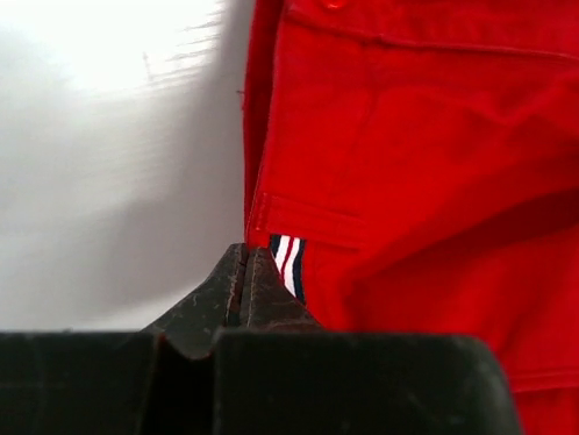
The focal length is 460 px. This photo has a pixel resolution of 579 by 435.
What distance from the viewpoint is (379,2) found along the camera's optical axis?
0.150 metres

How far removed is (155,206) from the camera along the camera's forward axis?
21.0 centimetres

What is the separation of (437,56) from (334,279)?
87mm

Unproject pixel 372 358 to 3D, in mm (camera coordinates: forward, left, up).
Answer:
(34, -6, -10)

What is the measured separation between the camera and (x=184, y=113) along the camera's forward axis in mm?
203

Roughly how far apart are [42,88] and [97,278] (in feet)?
0.282

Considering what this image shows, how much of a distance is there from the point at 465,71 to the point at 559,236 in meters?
0.091

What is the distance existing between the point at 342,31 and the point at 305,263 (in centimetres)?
7.9

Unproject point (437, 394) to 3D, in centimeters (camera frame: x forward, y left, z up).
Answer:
(3.2, -1.0, -1.2)

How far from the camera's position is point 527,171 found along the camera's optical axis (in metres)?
0.180

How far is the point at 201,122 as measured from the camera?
208mm

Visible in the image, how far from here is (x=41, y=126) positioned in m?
0.178

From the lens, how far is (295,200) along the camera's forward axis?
155 millimetres

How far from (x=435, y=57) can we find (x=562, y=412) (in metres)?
0.178

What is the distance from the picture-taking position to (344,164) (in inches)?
6.21

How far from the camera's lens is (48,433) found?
0.030 meters

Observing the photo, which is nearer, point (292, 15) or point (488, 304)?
point (292, 15)

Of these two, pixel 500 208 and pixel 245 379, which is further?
pixel 500 208

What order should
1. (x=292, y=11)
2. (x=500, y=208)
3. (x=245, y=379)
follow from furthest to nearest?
1. (x=500, y=208)
2. (x=292, y=11)
3. (x=245, y=379)

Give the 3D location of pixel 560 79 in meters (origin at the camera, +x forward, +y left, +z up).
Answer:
(0.160, -0.094, 0.048)

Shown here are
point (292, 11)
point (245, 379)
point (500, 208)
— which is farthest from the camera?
point (500, 208)

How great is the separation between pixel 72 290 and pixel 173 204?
0.060 metres

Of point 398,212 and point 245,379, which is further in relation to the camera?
point 398,212
